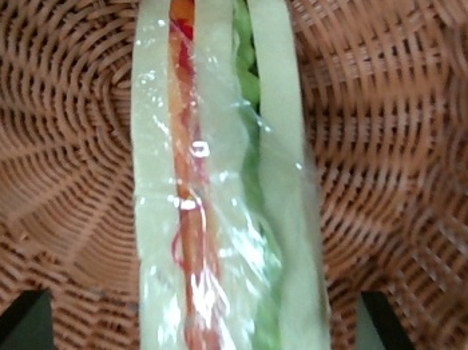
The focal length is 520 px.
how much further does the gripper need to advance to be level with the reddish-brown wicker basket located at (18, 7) About 5.1 centimetres, forward only.
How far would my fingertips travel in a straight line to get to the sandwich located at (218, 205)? I'd put it at 4.2 centimetres.
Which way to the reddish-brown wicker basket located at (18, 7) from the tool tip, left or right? Hmm, left.
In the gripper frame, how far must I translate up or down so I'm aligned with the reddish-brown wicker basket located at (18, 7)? It's 9.3 centimetres up in the gripper's frame.
